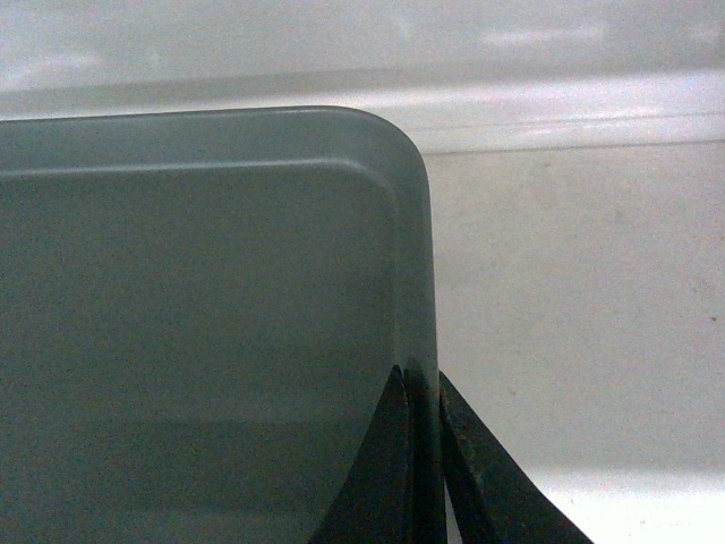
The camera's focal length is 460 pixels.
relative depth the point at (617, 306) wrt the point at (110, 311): 10.1 cm
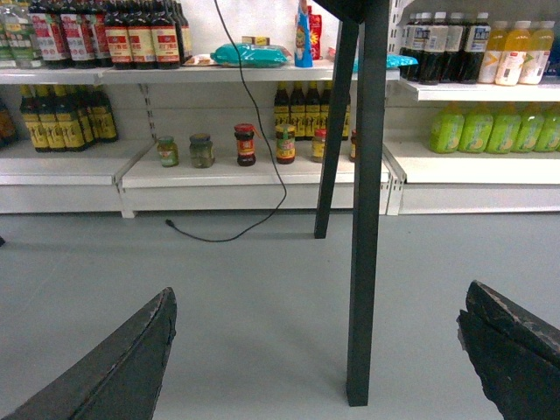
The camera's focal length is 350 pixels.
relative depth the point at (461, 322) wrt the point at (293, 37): -123.9 cm
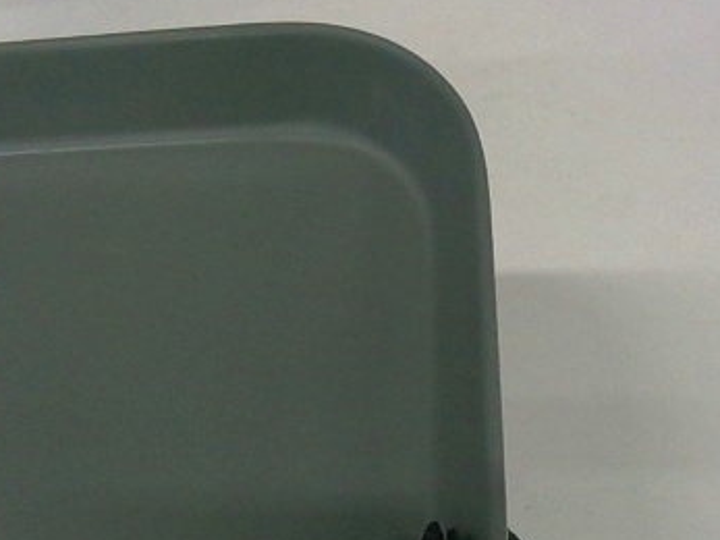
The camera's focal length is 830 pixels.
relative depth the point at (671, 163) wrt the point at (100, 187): 10.2 cm
